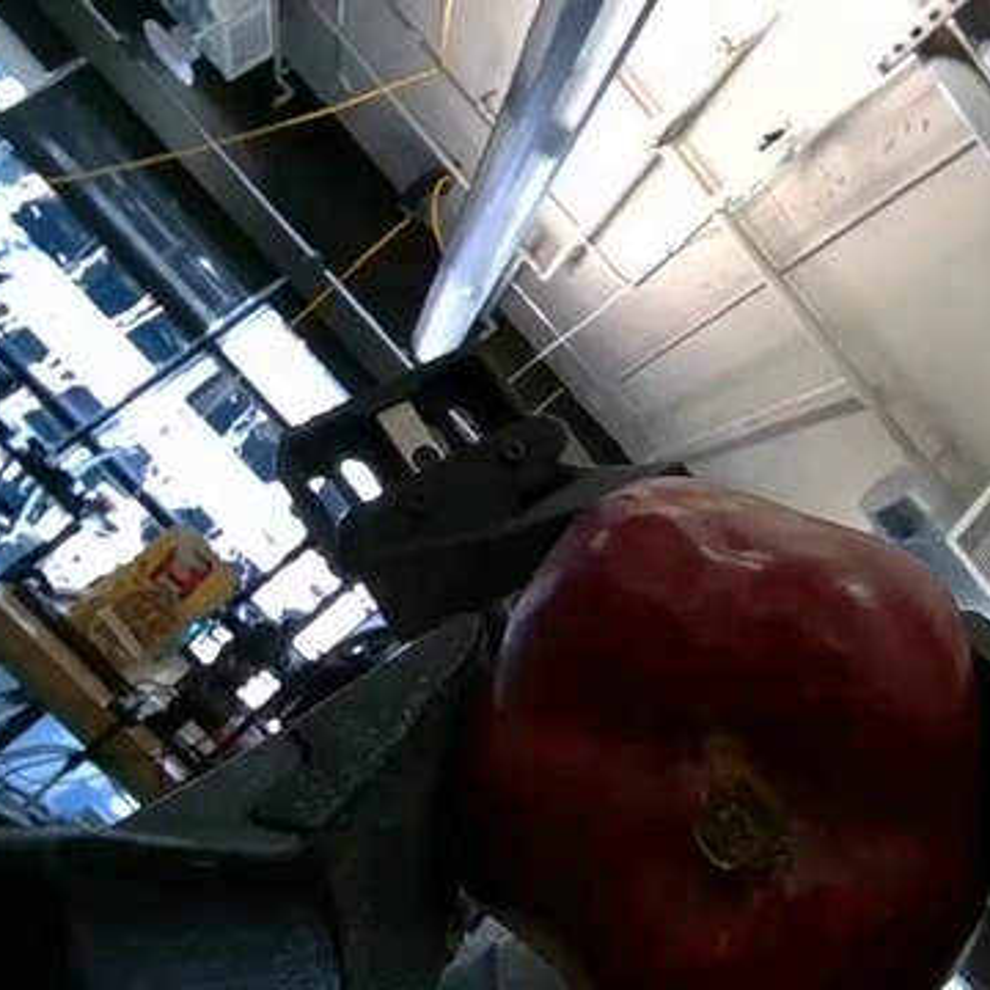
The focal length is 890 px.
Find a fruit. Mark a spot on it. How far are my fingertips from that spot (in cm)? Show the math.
Where the fingertips would meet: pixel (713, 659), depth ≈ 11.0 cm
Fruit: pixel (735, 730), depth ≈ 8.2 cm
Ahead = object depth - fingertip depth = 8.2 - 11.0 = -2.8 cm
Right of the fingertips ≈ 0.0 cm
Down from the fingertips ≈ 0.2 cm
Straight-line distance = sqrt(ahead^2 + right^2 + down^2) = sqrt((-2.8)^2 + 0.0^2 + 0.2^2) = 2.8 cm
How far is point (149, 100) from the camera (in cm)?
441.5
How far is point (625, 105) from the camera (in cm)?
305.9
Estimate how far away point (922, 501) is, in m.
3.065
